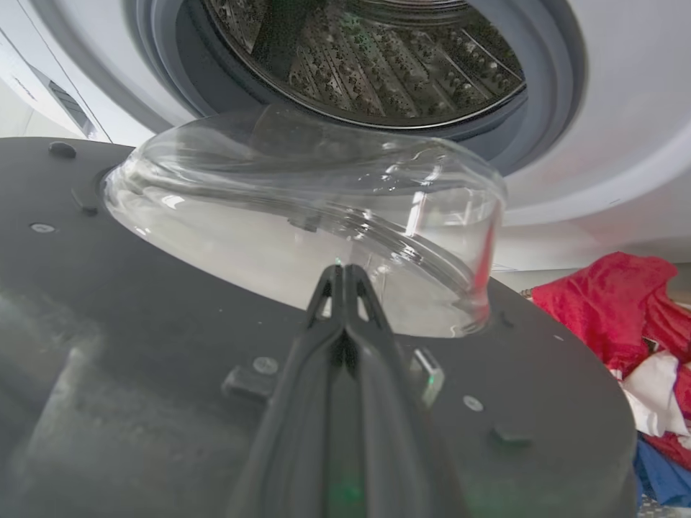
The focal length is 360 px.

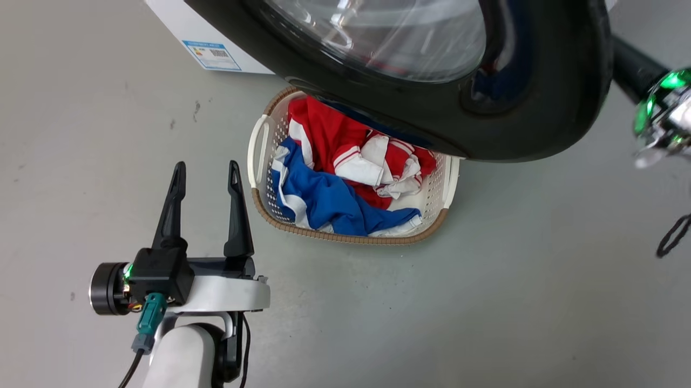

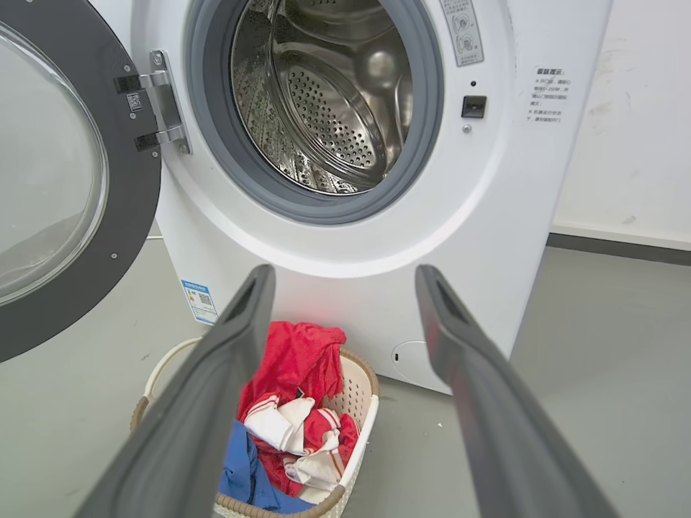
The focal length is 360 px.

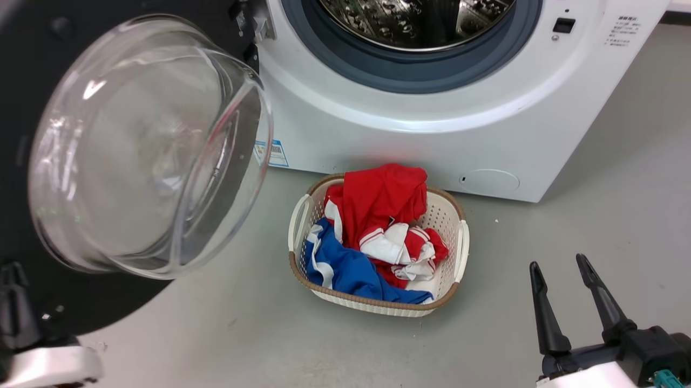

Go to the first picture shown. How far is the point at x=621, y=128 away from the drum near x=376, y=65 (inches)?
The real-world distance between the point at x=621, y=128 and the drum near x=376, y=65 is approximately 17.7 inches.
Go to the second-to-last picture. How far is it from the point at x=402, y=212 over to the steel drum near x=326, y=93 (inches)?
The straight-line distance between the point at x=402, y=212 and the steel drum near x=326, y=93 is 18.3 inches.
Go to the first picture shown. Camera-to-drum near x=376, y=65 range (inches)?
The drum near x=376, y=65 lies at roughly 23.6 inches from the camera.
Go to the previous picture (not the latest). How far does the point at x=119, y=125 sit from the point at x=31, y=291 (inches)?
In the real scene, the point at x=31, y=291 and the point at x=119, y=125 are separated by 9.7 inches, point to point.
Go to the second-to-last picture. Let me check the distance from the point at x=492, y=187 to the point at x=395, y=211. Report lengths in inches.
Taking depth into account, the point at x=492, y=187 and the point at x=395, y=211 are 4.9 inches apart.
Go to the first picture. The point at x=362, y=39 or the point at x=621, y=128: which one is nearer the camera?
Between the point at x=362, y=39 and the point at x=621, y=128, the one that comes first in depth is the point at x=621, y=128.
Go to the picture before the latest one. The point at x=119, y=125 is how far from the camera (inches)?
The camera is separated from the point at x=119, y=125 by 17.9 inches.
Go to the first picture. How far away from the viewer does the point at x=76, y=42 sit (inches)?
The distance between the lens and the point at x=76, y=42 is 10.8 inches.
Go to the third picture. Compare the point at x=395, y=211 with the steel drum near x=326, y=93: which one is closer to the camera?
Checking the point at x=395, y=211 against the steel drum near x=326, y=93, the one with less depth is the point at x=395, y=211.
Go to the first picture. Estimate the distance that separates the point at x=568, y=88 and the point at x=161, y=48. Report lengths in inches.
From the point at x=568, y=88 to the point at x=161, y=48 it is 11.7 inches.
